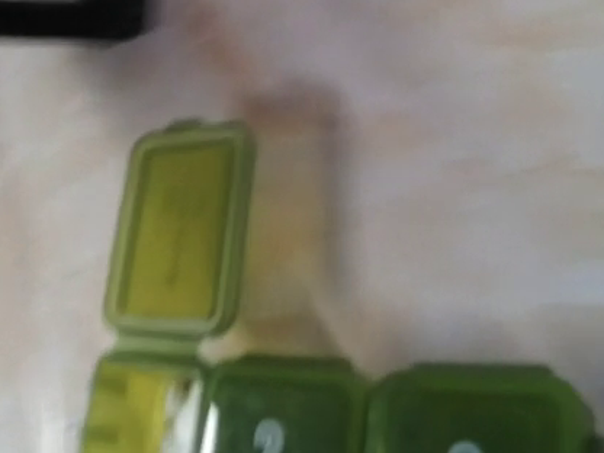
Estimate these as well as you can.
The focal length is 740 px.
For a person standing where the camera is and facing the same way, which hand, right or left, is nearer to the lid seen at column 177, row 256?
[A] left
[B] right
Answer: A
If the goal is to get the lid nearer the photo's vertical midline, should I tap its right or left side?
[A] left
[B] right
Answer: A
